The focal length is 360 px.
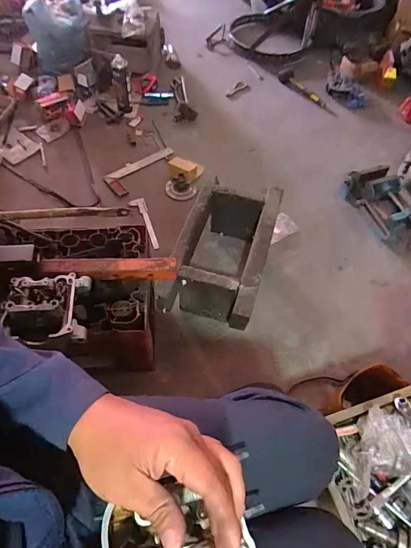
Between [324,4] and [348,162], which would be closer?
[348,162]

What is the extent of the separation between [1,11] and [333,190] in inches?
73.40

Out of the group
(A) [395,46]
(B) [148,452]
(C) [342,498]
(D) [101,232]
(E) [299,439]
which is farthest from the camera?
(A) [395,46]

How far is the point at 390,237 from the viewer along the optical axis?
128.9 cm

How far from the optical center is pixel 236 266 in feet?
4.049

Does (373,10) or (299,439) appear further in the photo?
(373,10)

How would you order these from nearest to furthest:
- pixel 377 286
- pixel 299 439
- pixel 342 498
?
pixel 299 439, pixel 342 498, pixel 377 286

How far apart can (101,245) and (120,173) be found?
2.144 feet

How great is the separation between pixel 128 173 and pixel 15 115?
0.598 meters

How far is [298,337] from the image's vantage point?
1089 mm

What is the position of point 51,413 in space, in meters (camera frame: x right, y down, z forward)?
(-0.122, 0.111, 0.281)

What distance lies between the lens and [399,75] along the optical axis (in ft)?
6.103

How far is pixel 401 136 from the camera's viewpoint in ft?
4.995

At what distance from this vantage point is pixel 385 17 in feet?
6.942

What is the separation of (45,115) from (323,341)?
4.860 ft

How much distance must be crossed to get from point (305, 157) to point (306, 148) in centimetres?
3.7

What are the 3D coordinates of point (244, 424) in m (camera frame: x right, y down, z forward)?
(0.049, 0.191, 0.452)

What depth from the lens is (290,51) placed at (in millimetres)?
2024

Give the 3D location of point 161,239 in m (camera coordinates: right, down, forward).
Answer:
(-0.169, -0.130, 1.398)

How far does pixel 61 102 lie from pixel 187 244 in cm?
102.1

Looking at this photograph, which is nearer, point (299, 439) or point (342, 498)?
point (299, 439)

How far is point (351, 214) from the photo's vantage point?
4.348ft

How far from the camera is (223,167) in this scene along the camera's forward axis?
5.406 feet
